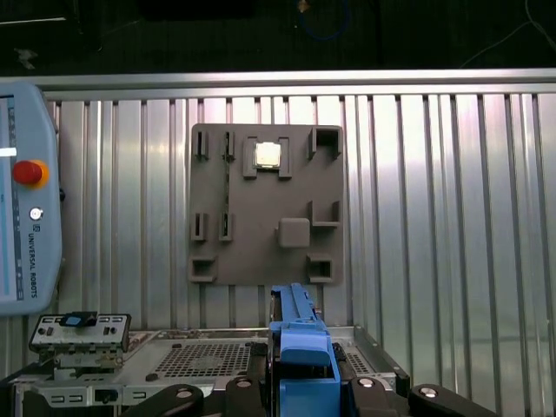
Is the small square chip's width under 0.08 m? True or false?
True
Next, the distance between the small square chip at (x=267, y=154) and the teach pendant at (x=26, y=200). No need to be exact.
0.31 m
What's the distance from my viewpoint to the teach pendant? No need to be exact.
0.42 m
